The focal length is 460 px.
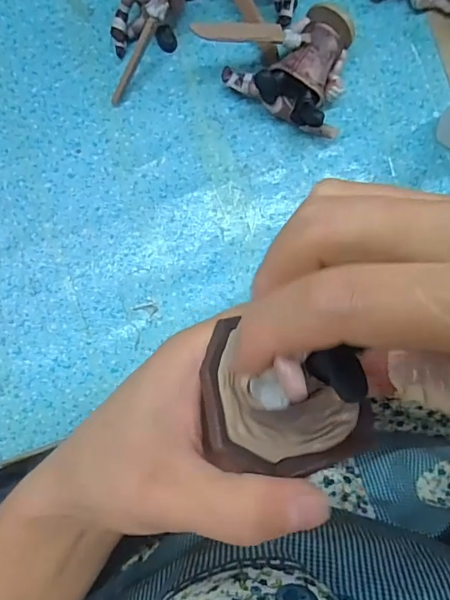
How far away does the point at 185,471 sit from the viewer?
5.82 inches

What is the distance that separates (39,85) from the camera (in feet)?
0.826

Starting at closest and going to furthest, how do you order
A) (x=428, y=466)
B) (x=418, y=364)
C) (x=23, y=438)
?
(x=418, y=364)
(x=23, y=438)
(x=428, y=466)

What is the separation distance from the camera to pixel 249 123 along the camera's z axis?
25.4 cm

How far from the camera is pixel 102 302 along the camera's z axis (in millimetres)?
250

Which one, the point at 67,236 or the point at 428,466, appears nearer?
the point at 67,236

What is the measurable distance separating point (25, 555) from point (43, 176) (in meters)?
0.186

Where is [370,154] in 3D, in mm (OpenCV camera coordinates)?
(80, -80, 254)

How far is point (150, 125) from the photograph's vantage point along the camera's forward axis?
253 millimetres

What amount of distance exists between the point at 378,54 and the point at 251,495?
23.9cm

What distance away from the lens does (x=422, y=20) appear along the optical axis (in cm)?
25.6

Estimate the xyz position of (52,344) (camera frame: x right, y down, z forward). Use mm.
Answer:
(-94, 24, 250)

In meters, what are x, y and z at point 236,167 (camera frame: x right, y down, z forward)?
(0.006, -0.073, 0.253)

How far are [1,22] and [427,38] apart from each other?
23.4 cm

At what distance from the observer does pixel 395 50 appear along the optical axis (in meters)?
0.256

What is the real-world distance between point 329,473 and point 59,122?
0.967ft

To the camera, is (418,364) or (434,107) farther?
(434,107)

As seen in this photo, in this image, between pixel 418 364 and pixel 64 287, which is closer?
pixel 418 364

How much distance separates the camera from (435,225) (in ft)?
0.367

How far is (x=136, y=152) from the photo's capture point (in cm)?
25.2

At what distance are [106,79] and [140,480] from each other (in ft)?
0.689

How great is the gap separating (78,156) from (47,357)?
0.111m

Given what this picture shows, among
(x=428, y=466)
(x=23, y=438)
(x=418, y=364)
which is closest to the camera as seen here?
(x=418, y=364)
